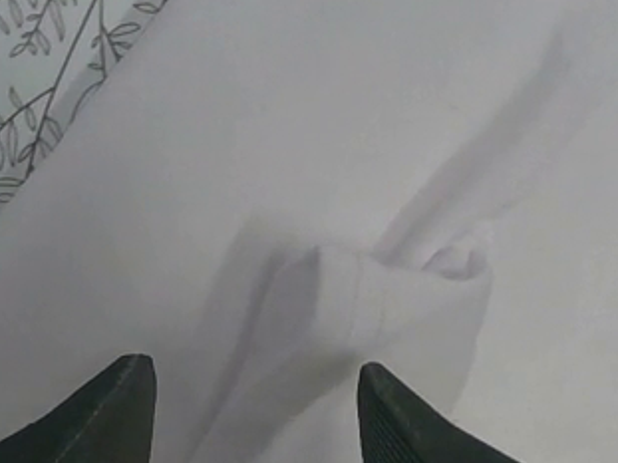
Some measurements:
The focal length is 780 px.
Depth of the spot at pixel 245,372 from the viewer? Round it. 0.18 m from the camera.
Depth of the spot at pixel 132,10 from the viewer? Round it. 0.16 m from the camera.
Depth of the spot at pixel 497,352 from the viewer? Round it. 0.20 m from the camera.
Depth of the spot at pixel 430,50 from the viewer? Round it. 0.18 m from the camera.
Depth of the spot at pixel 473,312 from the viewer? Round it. 0.20 m from the camera.
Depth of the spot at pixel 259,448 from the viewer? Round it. 0.19 m from the camera.
